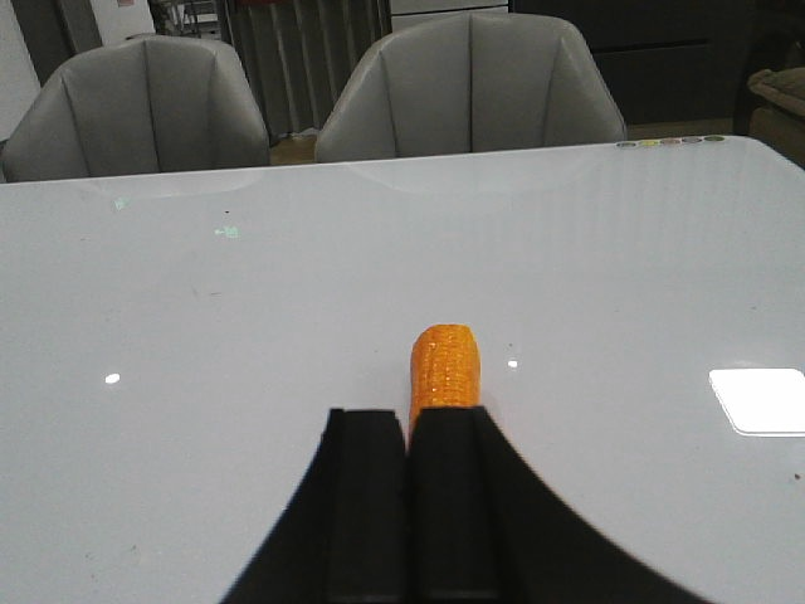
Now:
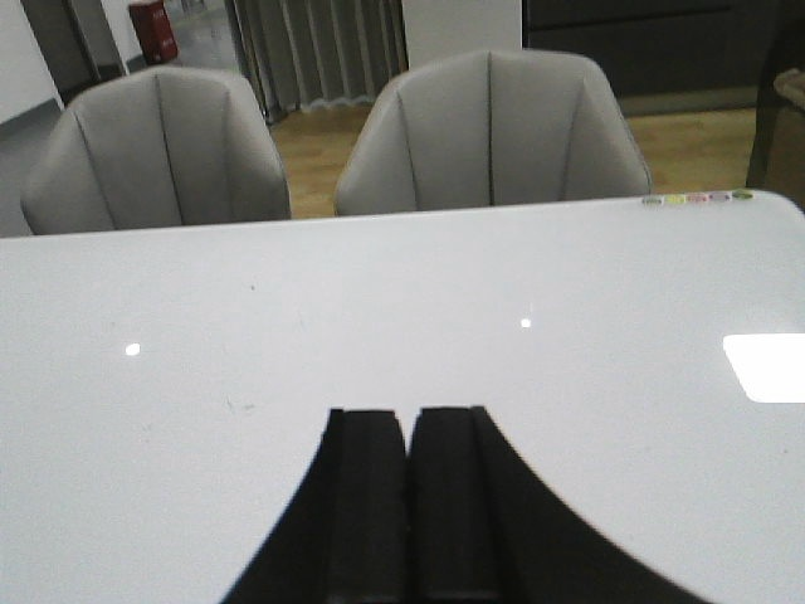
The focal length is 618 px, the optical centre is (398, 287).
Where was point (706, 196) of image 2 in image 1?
[680, 139]
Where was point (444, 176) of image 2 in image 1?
[425, 134]
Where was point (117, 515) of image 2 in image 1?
[68, 364]
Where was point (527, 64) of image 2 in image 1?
[507, 25]
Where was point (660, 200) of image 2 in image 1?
[635, 143]
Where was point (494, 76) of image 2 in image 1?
[475, 36]
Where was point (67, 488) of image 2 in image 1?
[18, 348]
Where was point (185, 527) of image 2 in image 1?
[139, 371]
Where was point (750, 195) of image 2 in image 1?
[721, 138]
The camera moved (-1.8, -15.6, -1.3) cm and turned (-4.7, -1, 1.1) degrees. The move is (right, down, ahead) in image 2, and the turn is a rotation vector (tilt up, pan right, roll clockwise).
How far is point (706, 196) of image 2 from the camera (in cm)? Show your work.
Same point in image 1: (680, 139)
Lens distortion: small
With the camera's turn undone = (680, 139) rotated by (4.7, 1, -1.1) degrees = (697, 77)
Disparity in y = 77 − 196 = -119 px
Pixels from centre = 77 − 287 = -210 px
Depth = (focal length × move down − pixels from centre × move ahead) / disparity = (618 × (-15.6) − (-210) × (-1.3)) / (-119) = (-9640.8 − 273) / (-119) = -9913.8 / (-119) = 83.3 cm
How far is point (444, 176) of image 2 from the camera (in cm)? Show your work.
Same point in image 1: (425, 134)
Lens distortion: small
With the camera's turn undone = (425, 134) rotated by (4.7, 1, -1.1) degrees = (433, 78)
Disparity in y = 78 − 176 = -98 px
Pixels from centre = 78 − 287 = -209 px
Depth = (focal length × move down − pixels from centre × move ahead) / disparity = (618 × (-15.6) − (-209) × (-1.3)) / (-98) = (-9640.8 − 271.7) / (-98) = -9912.5 / (-98) = 101.1 cm
